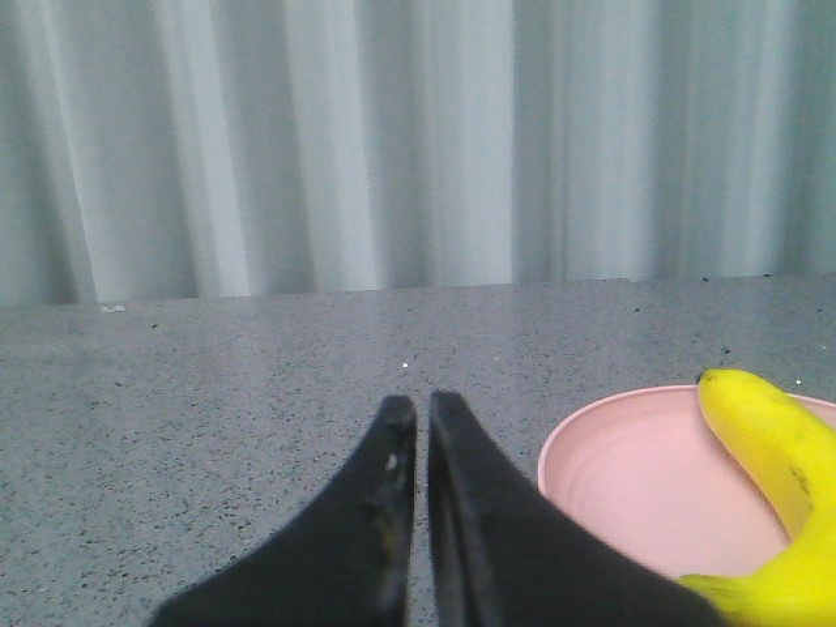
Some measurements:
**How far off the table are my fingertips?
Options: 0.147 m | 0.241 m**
0.147 m

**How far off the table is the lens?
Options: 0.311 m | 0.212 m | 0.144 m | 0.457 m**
0.212 m

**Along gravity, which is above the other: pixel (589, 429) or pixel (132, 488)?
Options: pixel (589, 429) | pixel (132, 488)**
pixel (589, 429)

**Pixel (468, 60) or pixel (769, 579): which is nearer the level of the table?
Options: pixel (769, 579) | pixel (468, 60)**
pixel (769, 579)

